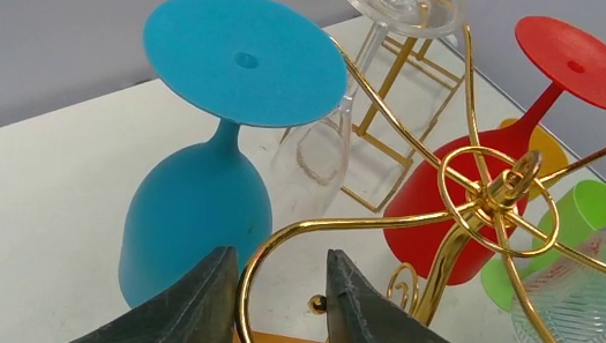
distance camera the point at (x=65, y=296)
43.7 centimeters
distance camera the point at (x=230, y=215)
23.2 centimeters
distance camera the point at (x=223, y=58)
18.4 centimeters
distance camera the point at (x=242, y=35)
19.4 centimeters
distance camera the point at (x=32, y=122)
54.1 centimeters
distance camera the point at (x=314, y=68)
19.3 centimeters
